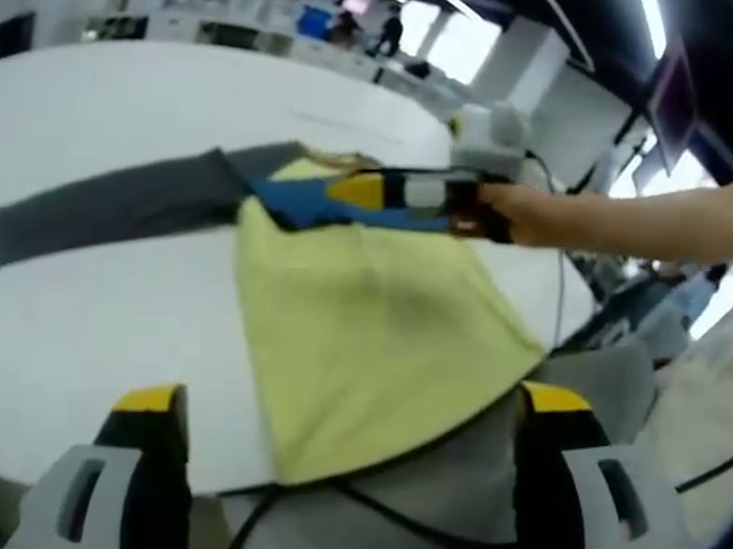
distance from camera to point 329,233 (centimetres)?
The camera is 33.2 cm from point 329,233.
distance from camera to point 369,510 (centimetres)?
The camera is 16.4 cm from point 369,510.
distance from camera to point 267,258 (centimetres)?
The camera is 26.5 cm from point 267,258.
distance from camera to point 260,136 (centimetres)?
The camera is 41.6 cm from point 260,136.
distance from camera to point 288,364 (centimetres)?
The camera is 21.2 cm from point 288,364.
